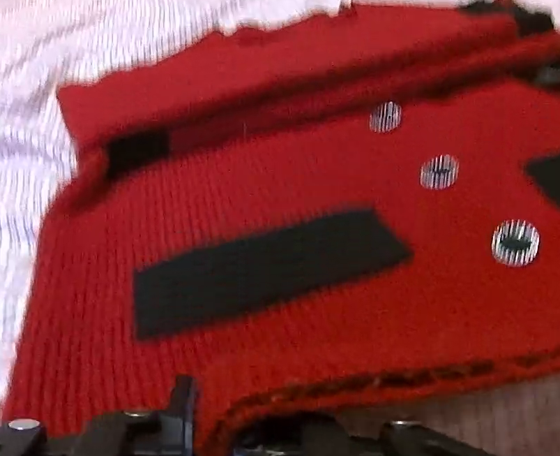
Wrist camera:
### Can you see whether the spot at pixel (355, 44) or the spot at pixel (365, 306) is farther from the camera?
the spot at pixel (355, 44)

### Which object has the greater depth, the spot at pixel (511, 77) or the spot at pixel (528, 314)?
the spot at pixel (511, 77)

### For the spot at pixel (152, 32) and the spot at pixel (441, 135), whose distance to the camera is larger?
the spot at pixel (152, 32)

